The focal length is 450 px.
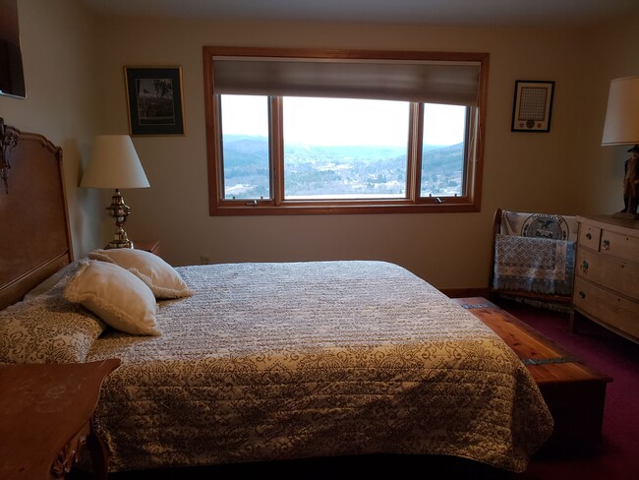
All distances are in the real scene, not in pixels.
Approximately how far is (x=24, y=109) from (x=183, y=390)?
5.63 ft

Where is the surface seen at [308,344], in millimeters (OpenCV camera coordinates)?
(-41, 378, 1638)

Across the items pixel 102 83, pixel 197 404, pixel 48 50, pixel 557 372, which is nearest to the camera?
pixel 197 404

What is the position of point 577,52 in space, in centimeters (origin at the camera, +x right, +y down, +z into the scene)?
(217, -157, 381)

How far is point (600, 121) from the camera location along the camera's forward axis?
3734mm

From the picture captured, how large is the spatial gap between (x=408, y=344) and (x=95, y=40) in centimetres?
324

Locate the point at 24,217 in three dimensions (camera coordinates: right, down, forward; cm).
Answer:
(-137, -10, 209)

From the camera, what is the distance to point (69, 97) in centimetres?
285

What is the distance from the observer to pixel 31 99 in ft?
7.70

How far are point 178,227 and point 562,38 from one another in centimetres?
356

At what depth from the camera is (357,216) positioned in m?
3.91

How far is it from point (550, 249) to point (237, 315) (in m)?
2.65

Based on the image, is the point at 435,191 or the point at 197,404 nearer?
the point at 197,404

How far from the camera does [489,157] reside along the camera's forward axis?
3.91 meters

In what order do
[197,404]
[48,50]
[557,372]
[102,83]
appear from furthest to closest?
[102,83] → [48,50] → [557,372] → [197,404]

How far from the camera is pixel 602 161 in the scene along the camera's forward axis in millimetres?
3725

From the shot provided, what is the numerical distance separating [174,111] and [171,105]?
5cm

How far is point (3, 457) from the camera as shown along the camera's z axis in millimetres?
860

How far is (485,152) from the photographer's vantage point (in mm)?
3898

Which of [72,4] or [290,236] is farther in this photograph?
[290,236]

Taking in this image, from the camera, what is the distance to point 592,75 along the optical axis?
3.80 metres

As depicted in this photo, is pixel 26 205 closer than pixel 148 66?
Yes

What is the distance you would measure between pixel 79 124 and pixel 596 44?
404 cm
